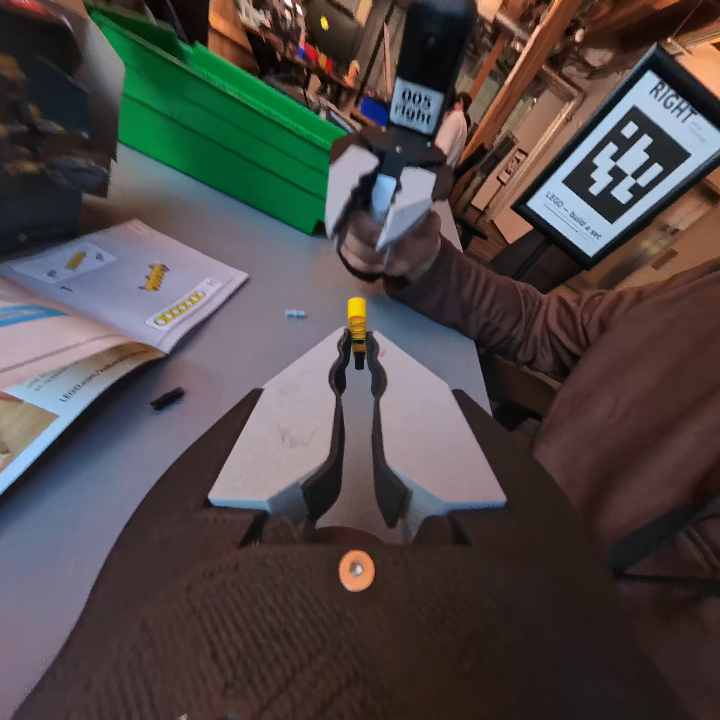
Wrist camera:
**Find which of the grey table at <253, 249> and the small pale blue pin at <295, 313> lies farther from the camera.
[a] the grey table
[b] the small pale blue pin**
a

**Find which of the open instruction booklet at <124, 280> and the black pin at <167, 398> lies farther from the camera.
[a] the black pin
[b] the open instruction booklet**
b

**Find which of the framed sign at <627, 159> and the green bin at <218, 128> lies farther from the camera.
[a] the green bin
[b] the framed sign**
b

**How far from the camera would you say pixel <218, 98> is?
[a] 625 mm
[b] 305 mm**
b

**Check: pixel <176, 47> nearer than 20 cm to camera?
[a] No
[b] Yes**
a

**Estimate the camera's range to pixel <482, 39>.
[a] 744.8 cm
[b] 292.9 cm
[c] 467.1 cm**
c

